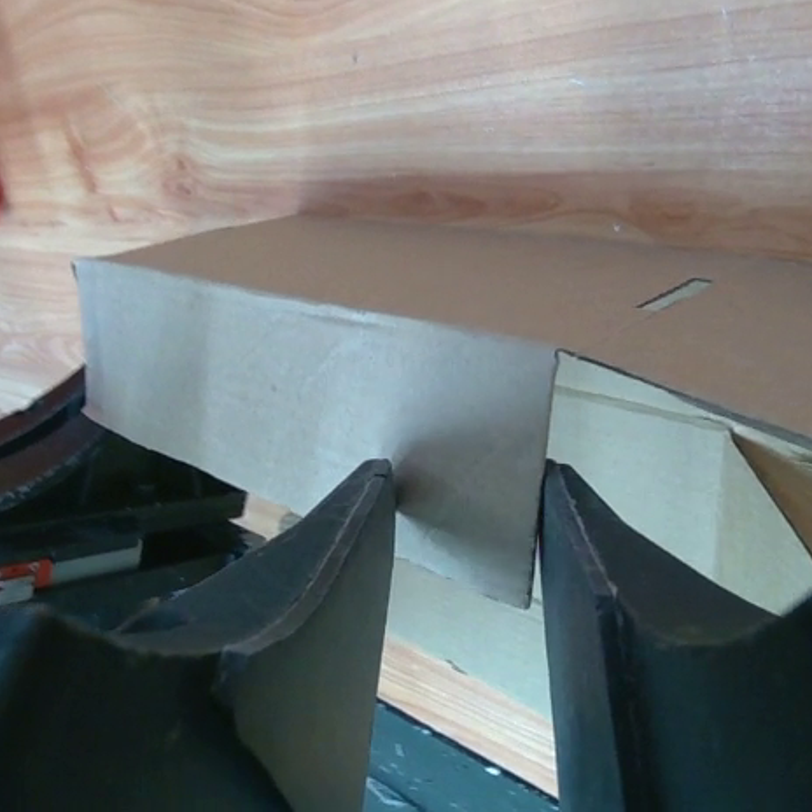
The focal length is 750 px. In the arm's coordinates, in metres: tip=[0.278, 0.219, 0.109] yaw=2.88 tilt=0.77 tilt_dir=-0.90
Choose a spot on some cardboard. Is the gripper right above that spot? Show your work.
Cardboard: pixel (763, 396)
Going straight down, the gripper lands at: (435, 478)
Gap right in the picture ≈ 0.055 m
Gap up in the picture ≈ 0.029 m
Picture right, in the arm's axes = (cos(yaw), sin(yaw)) = (cos(2.88), sin(2.88)) = (-0.966, 0.259)
Picture up, in the arm's axes = (-sin(yaw), cos(yaw)) = (-0.259, -0.966)
Move = gap right × picture right + gap up × picture up = 0.055 × (-0.966, 0.259) + 0.029 × (-0.259, -0.966) = (-0.061, -0.014) m
Target = tip + move = (0.278, 0.219) + (-0.061, -0.014) = (0.217, 0.205) m
Length of the move = √((-0.061)² + (-0.014)²) = 0.063 m
Lined up (within 0.02 m)? 0.063 ≥ 0.02, so no
